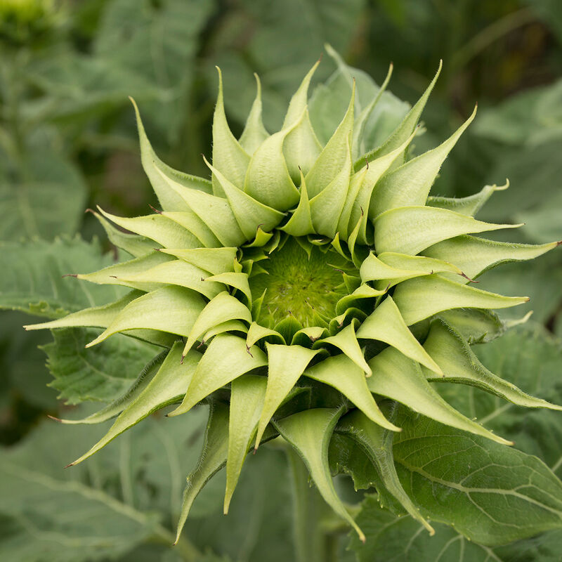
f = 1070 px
[request] How much jaw opening does the spiky center florets require in cm? Just the number.
[reply] 2.8
